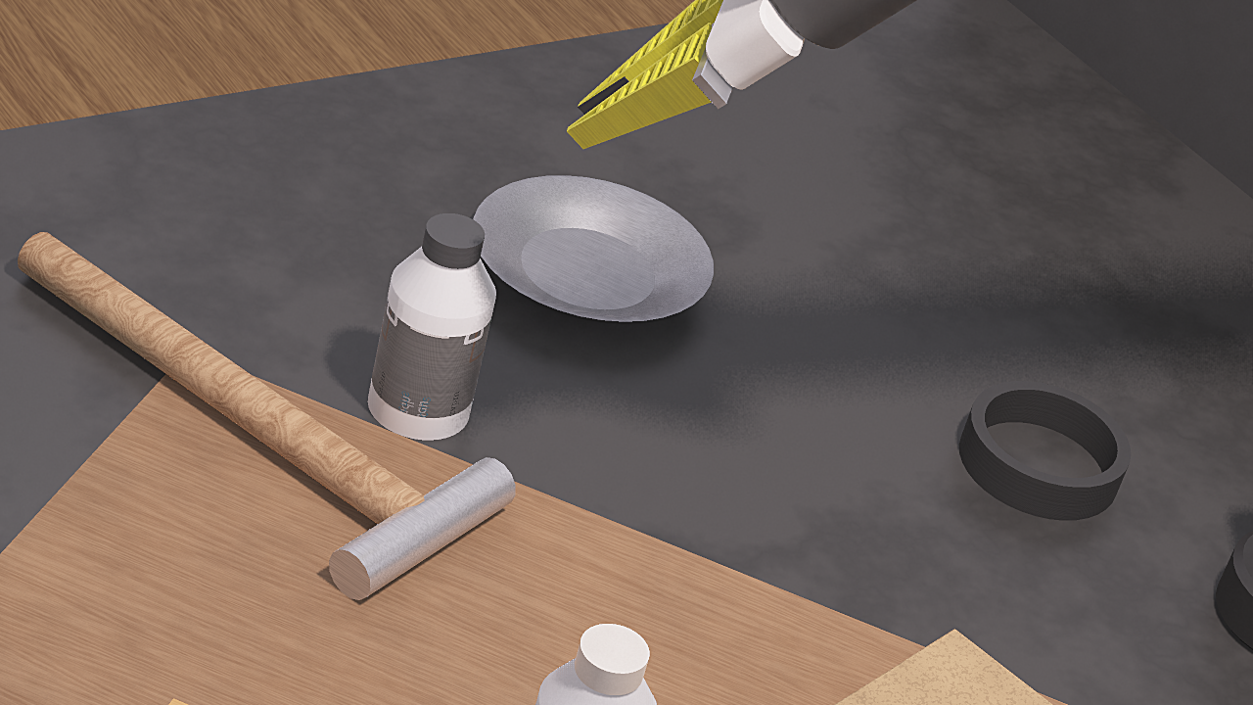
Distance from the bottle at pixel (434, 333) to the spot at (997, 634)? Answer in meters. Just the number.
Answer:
0.33
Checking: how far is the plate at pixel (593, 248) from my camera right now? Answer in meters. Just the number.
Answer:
1.56
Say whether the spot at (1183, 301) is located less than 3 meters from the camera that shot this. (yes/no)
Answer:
Yes.
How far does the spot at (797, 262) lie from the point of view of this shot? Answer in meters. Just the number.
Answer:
1.60
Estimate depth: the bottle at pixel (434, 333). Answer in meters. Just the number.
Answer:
1.35
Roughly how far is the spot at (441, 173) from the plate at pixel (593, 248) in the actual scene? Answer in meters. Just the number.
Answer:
0.11
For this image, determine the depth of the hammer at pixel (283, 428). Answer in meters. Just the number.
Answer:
1.34
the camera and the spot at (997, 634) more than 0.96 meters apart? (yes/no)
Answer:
Yes.
